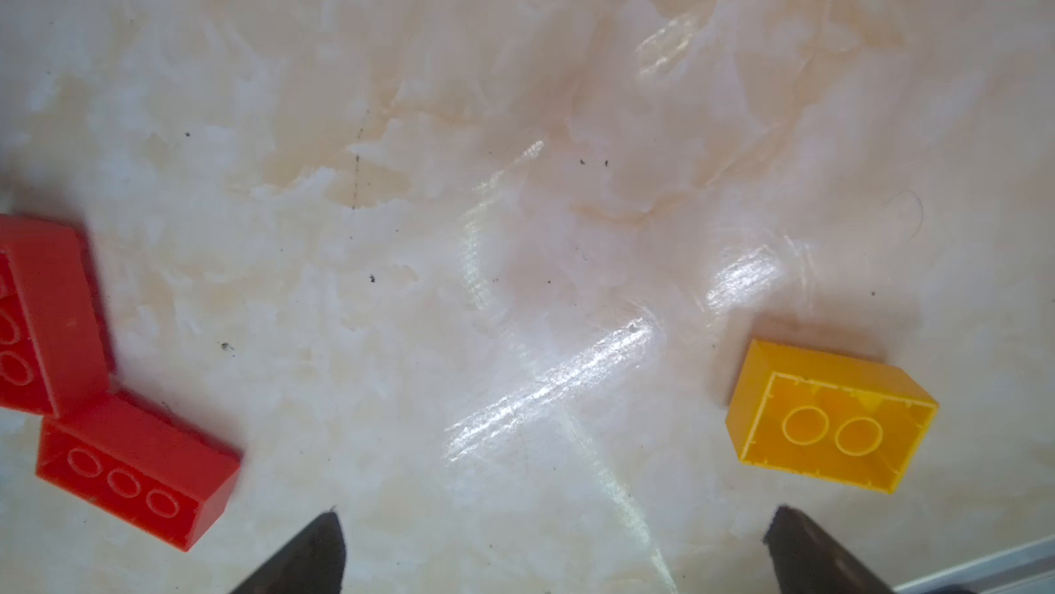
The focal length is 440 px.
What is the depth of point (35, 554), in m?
0.23
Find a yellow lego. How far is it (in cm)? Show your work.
Position in the image: (825, 415)
Endpoints: (819, 477), (844, 356)
Span in the image = √((844 − 819)² + (477 − 356)²) = 124 px
True span ≈ 3.6 cm
Depth = focal length × true span / span in the image = 440 × 3.6 / 124 = 12.8 cm
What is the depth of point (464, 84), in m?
0.13
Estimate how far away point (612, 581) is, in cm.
19.3
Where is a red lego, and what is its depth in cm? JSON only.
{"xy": [144, 467], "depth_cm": 16.7}
